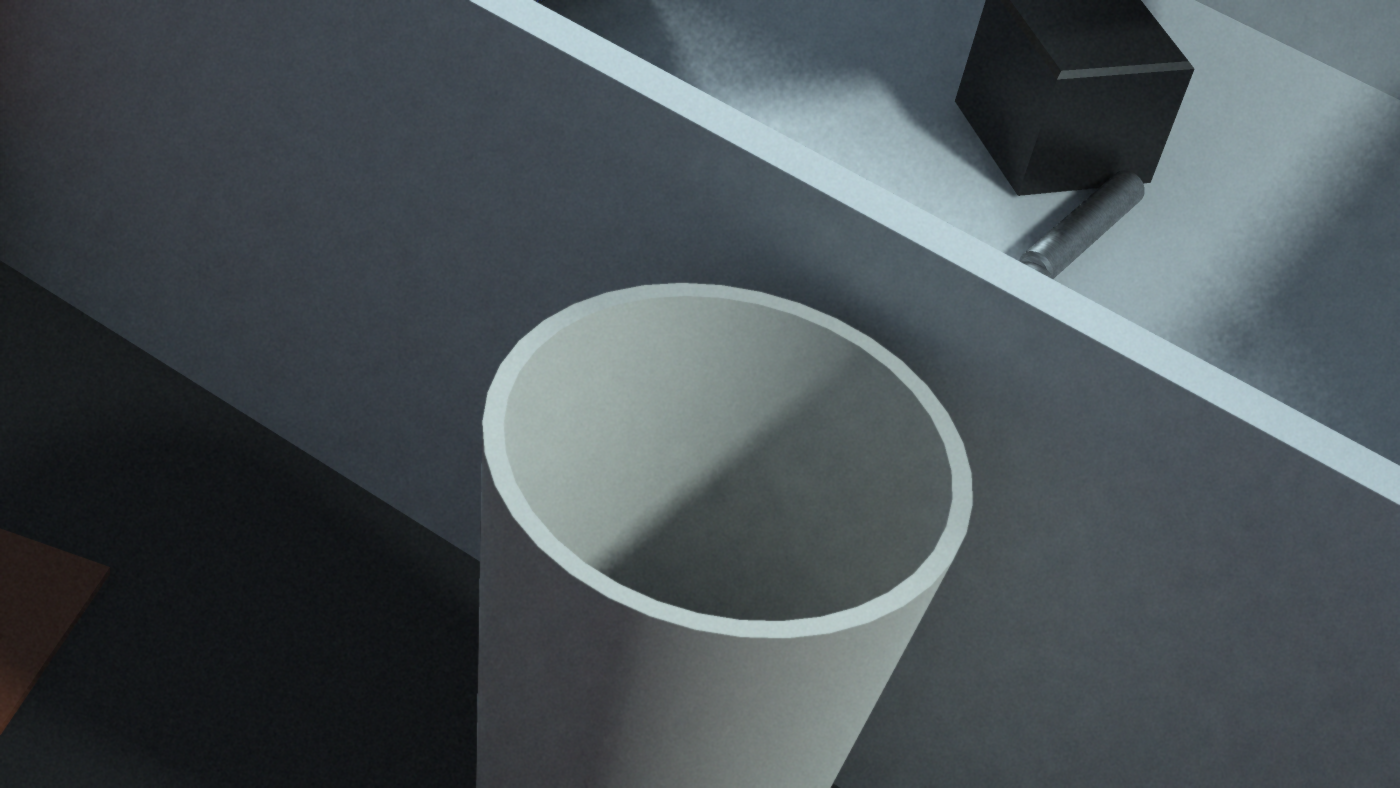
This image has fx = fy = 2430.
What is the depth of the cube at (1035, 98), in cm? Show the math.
True size ≈ 5.6 cm
Opposite edges: (955, 98), (1182, 98)
Apparent size = 1182 - 955 = 227 px
Distance from the camera = focal length × true size / apparent size = 2430 × 5.6 / 227 = 59.9 cm
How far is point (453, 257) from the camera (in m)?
0.426
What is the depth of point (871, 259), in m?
0.373
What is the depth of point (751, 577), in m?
0.403
